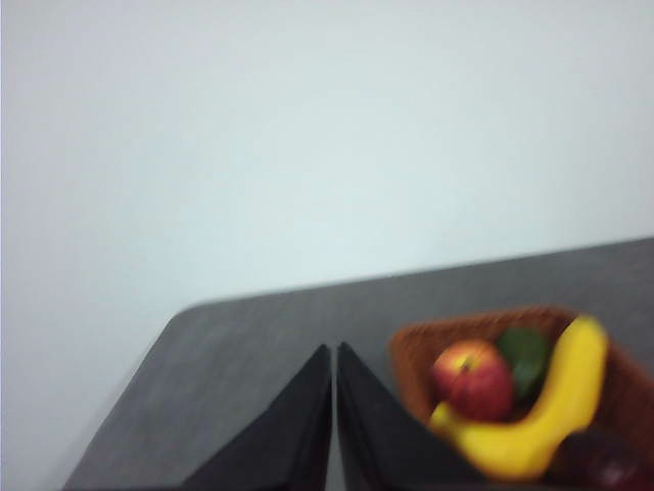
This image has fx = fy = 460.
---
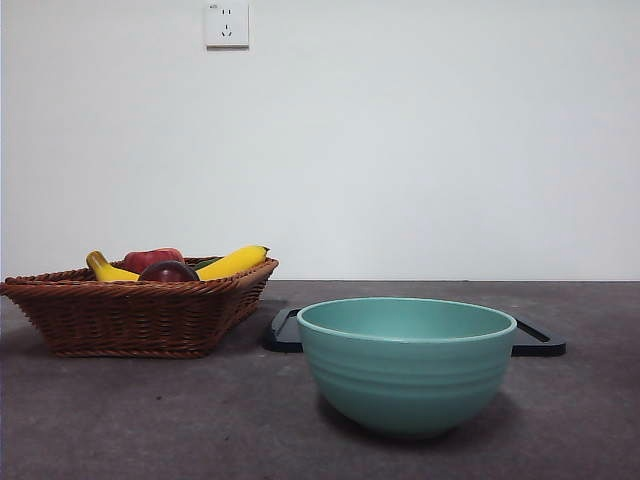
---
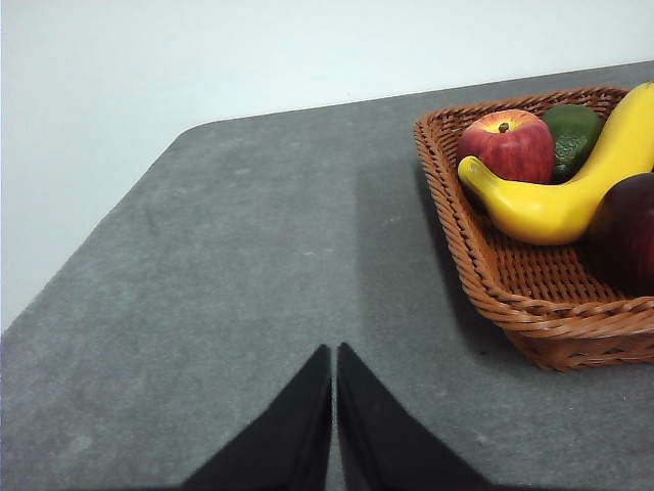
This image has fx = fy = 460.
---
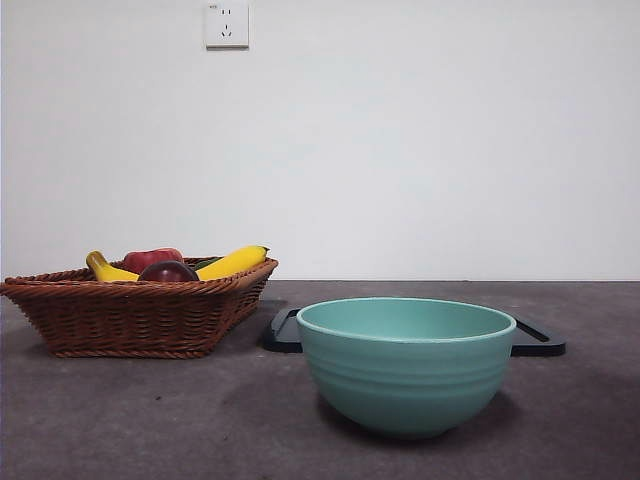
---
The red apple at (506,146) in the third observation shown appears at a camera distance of 32.0 centimetres.
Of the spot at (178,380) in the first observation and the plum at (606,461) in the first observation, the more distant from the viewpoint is the spot at (178,380) in the first observation.
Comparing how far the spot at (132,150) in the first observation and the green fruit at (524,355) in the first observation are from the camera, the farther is the spot at (132,150) in the first observation.
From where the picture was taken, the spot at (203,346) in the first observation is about 64.7 centimetres away.
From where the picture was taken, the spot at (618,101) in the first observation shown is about 69.4 centimetres away.
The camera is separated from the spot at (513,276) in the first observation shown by 70.3 centimetres.
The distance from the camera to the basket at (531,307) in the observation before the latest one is 20.1 centimetres.
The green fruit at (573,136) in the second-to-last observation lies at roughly 35.4 centimetres from the camera.
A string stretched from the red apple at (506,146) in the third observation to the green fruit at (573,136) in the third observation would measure 7.3 centimetres.
